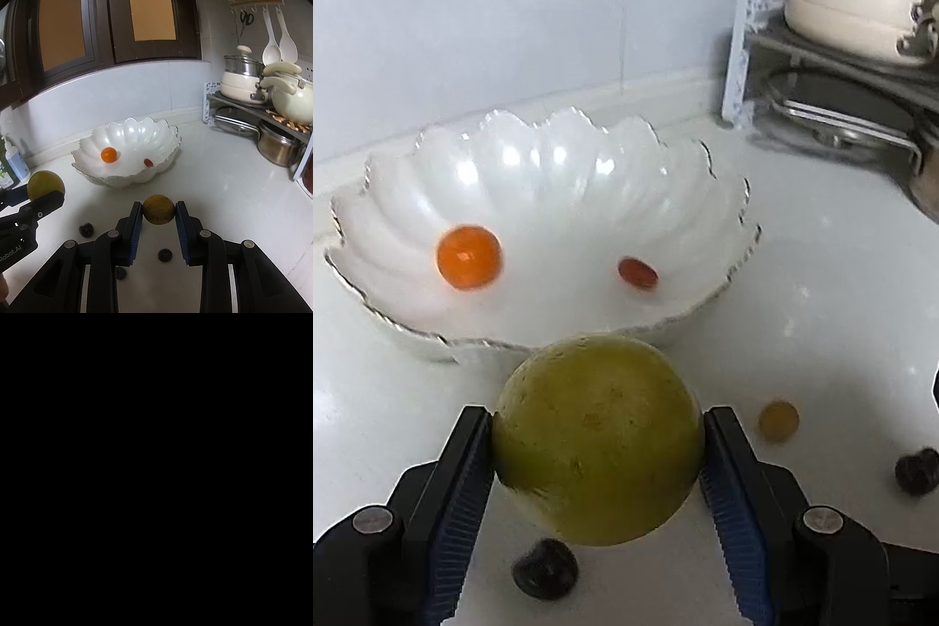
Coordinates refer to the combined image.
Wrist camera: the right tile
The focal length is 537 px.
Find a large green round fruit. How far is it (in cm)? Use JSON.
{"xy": [599, 441], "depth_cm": 9.6}
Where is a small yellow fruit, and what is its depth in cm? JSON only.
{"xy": [779, 421], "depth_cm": 27.7}
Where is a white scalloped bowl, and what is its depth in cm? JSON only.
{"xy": [394, 203], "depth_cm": 38.8}
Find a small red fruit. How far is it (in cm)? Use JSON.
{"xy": [638, 273], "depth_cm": 36.6}
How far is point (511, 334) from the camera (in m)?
0.34
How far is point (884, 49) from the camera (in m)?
0.43
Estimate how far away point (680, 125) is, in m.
0.61
